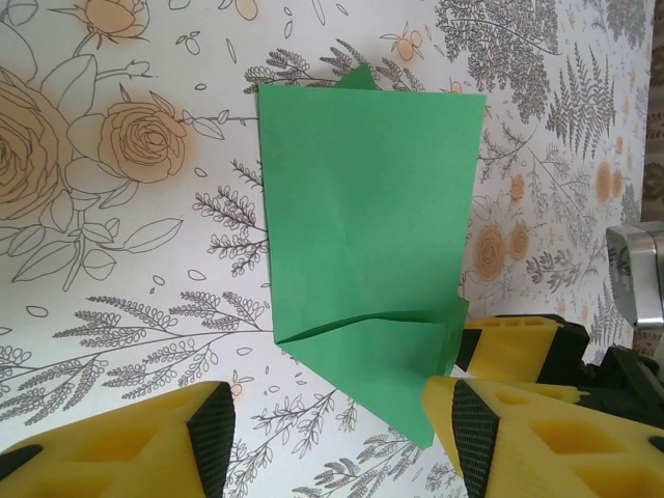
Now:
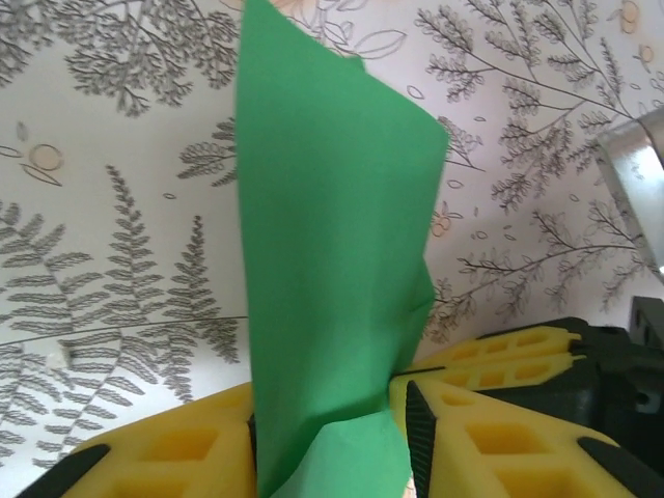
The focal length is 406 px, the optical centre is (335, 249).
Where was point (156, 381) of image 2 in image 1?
out of view
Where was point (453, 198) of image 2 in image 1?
[243, 364]
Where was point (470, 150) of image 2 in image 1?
[258, 316]
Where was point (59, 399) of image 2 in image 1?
out of view
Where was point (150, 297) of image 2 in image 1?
out of view
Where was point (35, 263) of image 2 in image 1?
out of view
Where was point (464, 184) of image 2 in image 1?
[253, 348]
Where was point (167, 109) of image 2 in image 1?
out of view
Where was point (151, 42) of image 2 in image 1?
out of view
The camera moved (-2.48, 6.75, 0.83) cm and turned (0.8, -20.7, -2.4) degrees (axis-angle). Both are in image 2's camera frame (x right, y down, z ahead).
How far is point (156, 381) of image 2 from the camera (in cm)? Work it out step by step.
In image 1: out of view, so can't triangulate
Depth by eye ≈ 12.7 cm
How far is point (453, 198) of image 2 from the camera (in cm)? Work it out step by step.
In image 1: (243, 364)
Lens distortion: small
With the camera's turn undone = (243, 364) rotated by (-0.8, 20.7, 2.4) degrees = (387, 367)
Disparity in y = 367 - 198 = 169 px
Pixels from centre = 367 - 249 = 118 px
Depth = (focal length · move down - pixels from centre · move ahead) / disparity = (406 · 6.75 - 118 · 0.83) / 169 = (2740.5 - 97.94) / 169 = 2642.56 / 169 = 15.6 cm
